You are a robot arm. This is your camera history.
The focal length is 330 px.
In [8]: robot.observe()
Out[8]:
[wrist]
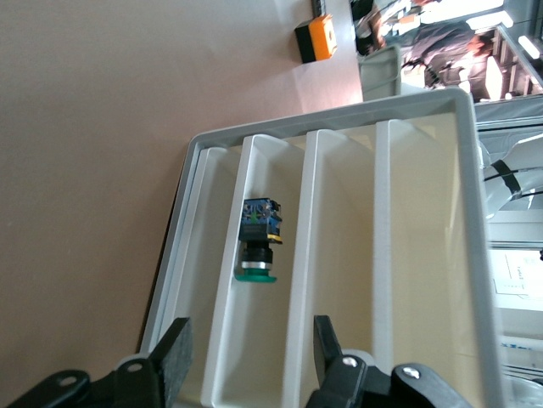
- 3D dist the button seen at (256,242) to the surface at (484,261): 0.181 m
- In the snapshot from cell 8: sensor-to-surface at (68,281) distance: 0.252 m
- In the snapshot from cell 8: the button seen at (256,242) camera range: 0.307 m
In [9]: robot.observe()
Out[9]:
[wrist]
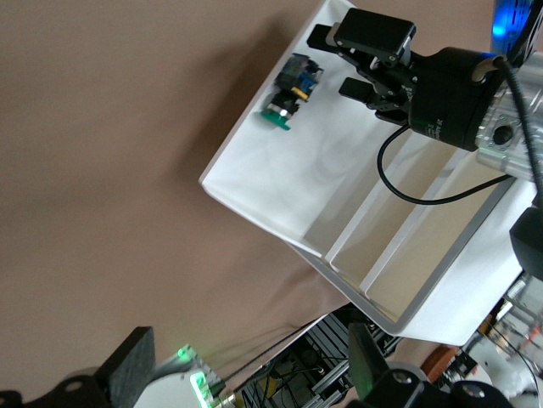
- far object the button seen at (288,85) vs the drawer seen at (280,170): The drawer
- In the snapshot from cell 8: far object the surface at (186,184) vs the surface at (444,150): The surface at (186,184)
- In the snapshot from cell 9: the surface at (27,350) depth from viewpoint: 0.442 m
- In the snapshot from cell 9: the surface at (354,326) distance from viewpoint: 0.143 m
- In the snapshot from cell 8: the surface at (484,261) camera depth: 0.218 m
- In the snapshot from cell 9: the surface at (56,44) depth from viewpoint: 0.308 m
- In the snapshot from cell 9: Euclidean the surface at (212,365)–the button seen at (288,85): 0.615 m
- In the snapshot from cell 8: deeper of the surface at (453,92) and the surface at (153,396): The surface at (453,92)
